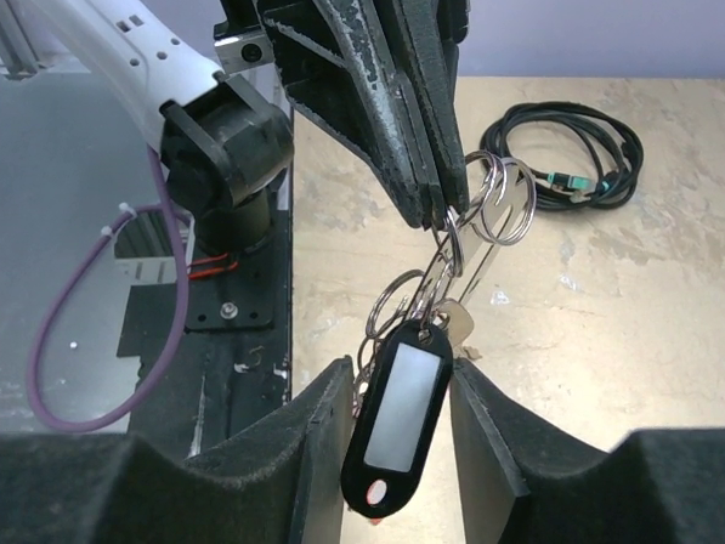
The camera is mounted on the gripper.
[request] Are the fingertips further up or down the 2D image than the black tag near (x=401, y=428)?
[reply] up
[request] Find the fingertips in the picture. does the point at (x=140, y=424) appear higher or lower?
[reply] lower
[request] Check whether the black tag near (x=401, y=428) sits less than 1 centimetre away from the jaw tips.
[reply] nope
